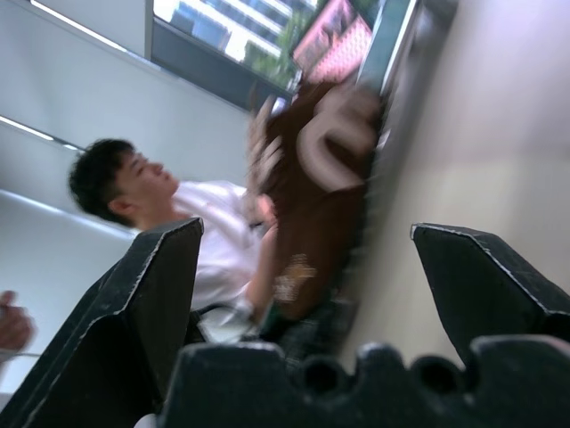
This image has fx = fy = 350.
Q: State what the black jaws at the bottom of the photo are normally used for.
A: They are normally used for gripping and holding objects.
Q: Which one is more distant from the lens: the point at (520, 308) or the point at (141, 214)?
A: The point at (141, 214).
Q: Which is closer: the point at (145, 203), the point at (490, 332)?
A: The point at (490, 332).
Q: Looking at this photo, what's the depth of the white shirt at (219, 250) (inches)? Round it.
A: 40 in.
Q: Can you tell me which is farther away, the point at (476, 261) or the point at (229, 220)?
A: The point at (229, 220).
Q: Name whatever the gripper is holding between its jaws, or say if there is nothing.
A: Nothing, the jaws are open and empty.
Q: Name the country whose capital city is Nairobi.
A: Nairobi is the capital of Kenya.
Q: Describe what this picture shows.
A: A tilted, blurry indoor view past open black gripper jaws shows a dark-haired person in a white top next to a brown item with a pale curved marking, with a window behind.
